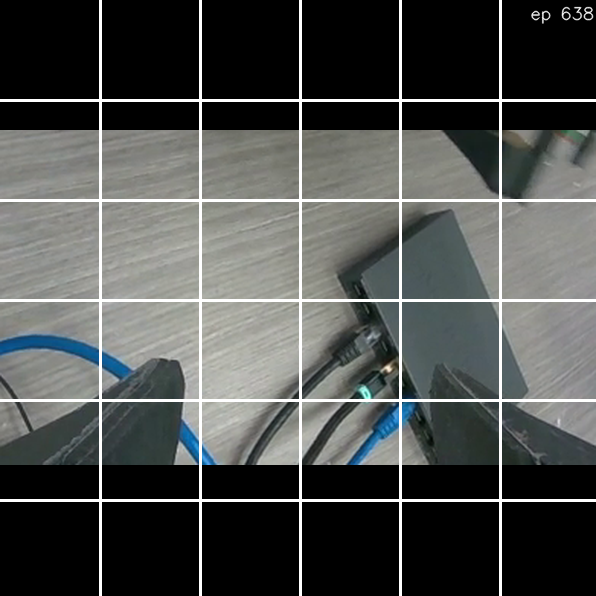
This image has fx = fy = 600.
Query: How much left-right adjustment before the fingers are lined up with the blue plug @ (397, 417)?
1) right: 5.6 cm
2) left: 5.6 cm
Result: 1)
